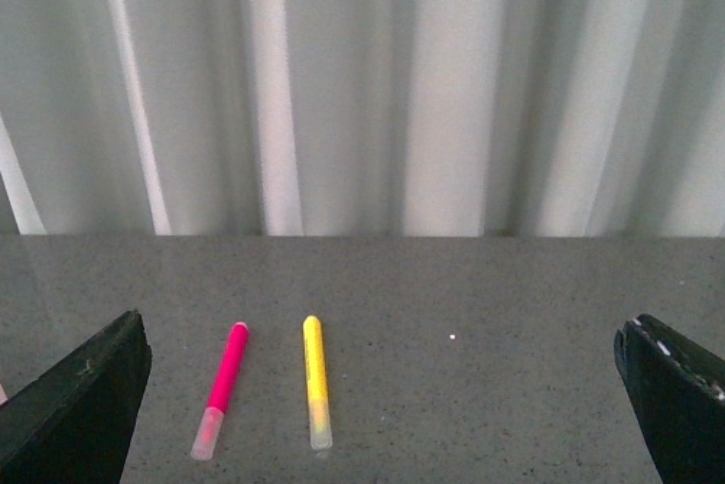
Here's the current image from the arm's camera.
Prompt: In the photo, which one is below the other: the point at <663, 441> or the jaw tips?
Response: In the photo, the point at <663, 441> is below the jaw tips.

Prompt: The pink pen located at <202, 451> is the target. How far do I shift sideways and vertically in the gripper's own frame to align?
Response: Go 9.8cm to the left and 29.2cm down.

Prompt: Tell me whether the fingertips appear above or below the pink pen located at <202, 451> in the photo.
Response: In the photo, the fingertips are above the pink pen located at <202, 451>.

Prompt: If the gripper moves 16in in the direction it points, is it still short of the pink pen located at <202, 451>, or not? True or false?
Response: False

